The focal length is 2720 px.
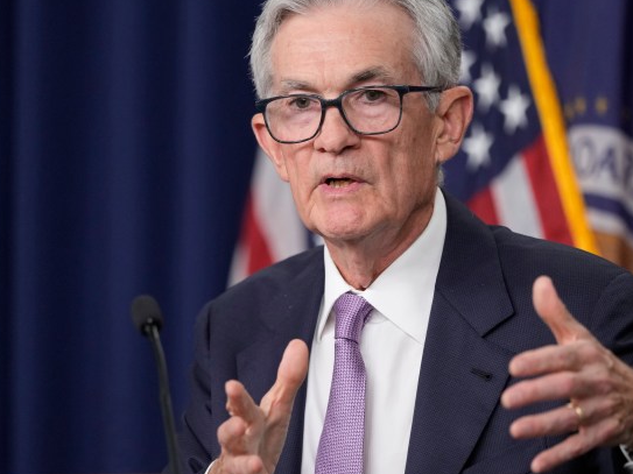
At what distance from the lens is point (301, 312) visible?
4.30 metres

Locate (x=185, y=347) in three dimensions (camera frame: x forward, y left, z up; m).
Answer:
(7.01, 0.34, -0.28)

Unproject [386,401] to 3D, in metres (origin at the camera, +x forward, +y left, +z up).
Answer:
(3.91, -0.10, -0.24)

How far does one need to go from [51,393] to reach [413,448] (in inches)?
142

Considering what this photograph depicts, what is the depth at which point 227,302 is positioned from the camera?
4.62m

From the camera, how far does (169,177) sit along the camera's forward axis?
727 centimetres

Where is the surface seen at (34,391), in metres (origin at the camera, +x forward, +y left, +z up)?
(7.09, 0.73, -0.40)

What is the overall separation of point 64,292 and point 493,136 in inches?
53.0

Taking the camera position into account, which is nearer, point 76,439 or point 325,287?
point 325,287

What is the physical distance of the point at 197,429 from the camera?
4414mm

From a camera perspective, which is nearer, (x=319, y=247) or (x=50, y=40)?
(x=319, y=247)

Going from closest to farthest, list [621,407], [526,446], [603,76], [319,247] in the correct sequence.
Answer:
[621,407]
[526,446]
[319,247]
[603,76]

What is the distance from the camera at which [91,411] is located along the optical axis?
719cm

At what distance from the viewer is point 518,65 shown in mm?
6389

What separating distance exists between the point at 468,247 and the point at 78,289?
3201mm

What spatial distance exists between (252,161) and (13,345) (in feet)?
2.63

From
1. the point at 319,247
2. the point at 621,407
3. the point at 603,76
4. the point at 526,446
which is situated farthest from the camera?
the point at 603,76

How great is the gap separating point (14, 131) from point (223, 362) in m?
3.03

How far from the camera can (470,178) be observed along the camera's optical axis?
21.8ft

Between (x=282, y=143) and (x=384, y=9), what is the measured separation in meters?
0.26

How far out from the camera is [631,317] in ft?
12.4

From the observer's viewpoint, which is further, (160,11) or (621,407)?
(160,11)

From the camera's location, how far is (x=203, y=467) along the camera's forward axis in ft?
14.1
